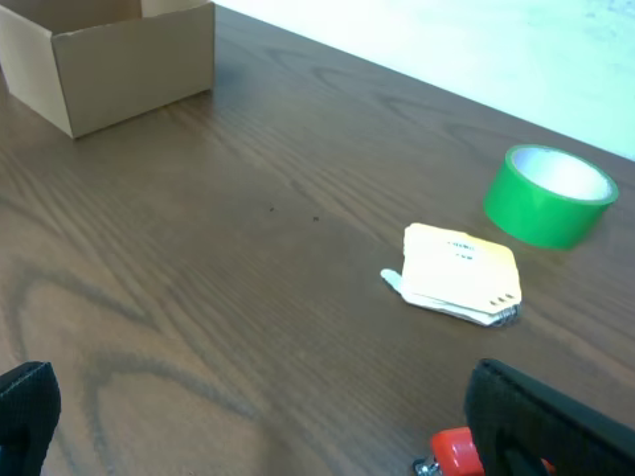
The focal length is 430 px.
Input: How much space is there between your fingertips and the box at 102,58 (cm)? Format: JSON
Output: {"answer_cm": 38.9}
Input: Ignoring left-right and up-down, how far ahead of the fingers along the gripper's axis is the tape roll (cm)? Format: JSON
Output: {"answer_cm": 25.0}
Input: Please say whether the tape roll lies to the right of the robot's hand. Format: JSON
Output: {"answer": true}
